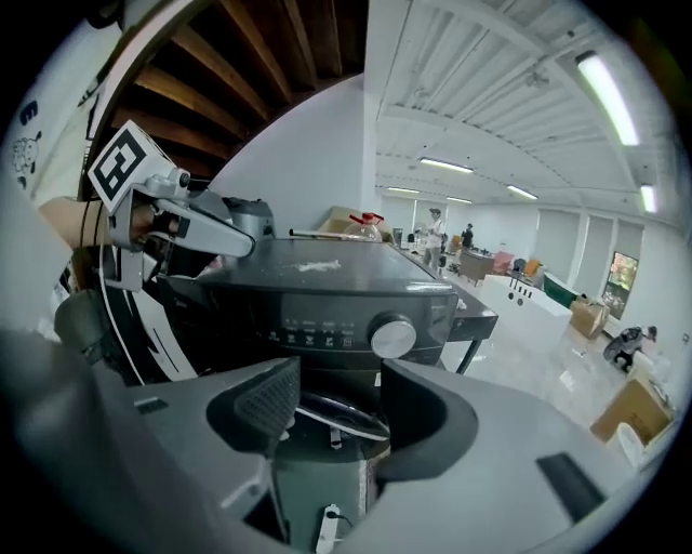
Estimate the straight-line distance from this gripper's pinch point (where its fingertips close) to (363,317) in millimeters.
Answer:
111

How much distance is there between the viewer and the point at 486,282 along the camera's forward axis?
228.1cm

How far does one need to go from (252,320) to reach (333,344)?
12.4cm

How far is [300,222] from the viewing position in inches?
60.76

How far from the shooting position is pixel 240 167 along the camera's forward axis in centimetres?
128.6

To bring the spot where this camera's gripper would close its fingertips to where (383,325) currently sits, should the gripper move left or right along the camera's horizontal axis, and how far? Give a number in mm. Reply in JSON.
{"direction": "right", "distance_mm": 58}

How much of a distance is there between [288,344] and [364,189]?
66.76 inches

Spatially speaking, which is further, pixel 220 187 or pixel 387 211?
pixel 387 211

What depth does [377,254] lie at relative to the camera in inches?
17.13

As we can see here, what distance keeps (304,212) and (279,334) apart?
59.59 inches

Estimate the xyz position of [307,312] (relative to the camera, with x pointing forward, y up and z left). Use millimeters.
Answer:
(210, -41, 47)

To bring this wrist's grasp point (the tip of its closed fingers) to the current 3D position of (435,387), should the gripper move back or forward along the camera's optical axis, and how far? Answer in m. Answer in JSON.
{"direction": "back", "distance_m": 0.042}

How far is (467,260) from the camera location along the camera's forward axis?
343.0 cm

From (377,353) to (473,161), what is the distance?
4.36 m

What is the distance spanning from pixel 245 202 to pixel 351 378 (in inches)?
50.41

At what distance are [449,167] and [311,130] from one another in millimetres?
2932

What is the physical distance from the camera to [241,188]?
1.39 metres

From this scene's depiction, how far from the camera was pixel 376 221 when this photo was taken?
35.29 inches

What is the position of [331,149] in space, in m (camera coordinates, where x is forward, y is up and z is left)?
(1.272, 1.220, 0.108)

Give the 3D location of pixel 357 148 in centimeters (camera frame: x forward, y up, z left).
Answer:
(128.0, 124.3, -13.4)

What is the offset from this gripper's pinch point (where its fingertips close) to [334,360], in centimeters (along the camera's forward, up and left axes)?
(12.7, -6.8, 0.6)

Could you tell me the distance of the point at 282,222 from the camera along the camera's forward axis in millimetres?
1545

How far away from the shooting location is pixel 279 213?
4.951 feet

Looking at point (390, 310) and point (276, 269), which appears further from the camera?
point (276, 269)

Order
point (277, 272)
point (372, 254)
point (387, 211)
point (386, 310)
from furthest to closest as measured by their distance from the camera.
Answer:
point (387, 211)
point (372, 254)
point (277, 272)
point (386, 310)

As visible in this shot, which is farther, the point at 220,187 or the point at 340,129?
the point at 220,187

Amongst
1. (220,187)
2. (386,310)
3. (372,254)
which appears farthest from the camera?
(220,187)
